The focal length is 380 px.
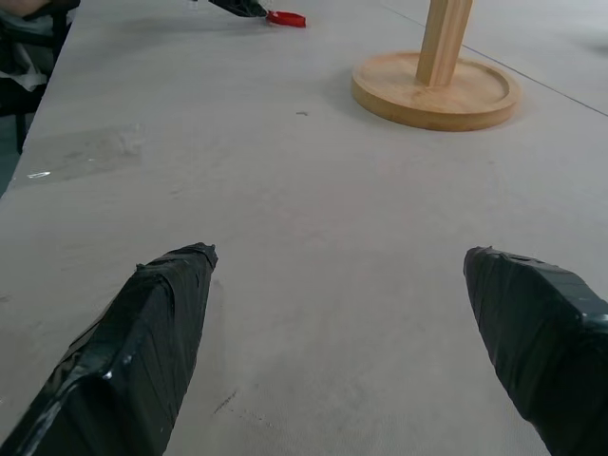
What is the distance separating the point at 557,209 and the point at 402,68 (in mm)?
172

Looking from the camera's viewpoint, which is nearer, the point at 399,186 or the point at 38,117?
the point at 399,186

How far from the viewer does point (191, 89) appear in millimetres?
295

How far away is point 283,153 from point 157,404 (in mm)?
179

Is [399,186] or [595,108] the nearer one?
[399,186]

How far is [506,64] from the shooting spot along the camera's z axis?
0.341 meters

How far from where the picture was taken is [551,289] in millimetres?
70

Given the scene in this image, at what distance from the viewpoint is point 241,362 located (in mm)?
128

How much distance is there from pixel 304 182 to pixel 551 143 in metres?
0.165

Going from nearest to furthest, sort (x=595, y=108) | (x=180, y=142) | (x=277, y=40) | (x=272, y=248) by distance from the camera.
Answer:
(x=272, y=248)
(x=180, y=142)
(x=595, y=108)
(x=277, y=40)

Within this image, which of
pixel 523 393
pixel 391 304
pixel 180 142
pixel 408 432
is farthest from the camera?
pixel 180 142

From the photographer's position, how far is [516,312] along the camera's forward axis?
0.078 meters

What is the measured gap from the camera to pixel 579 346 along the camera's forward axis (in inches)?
2.42

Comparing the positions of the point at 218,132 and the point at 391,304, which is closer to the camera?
the point at 391,304

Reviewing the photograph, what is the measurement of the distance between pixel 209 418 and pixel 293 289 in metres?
0.056

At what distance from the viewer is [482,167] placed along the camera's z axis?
217mm

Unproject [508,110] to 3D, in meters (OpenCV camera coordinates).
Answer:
(0.145, -0.080, 0.256)

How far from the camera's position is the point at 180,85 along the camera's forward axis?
303 mm

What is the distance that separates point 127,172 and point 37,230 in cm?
5.6

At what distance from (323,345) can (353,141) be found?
146 millimetres

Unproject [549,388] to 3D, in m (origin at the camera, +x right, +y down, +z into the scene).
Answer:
(0.046, 0.029, 0.068)

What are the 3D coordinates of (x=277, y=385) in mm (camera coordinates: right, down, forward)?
(-7, 52, 123)

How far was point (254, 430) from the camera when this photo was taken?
0.113 m
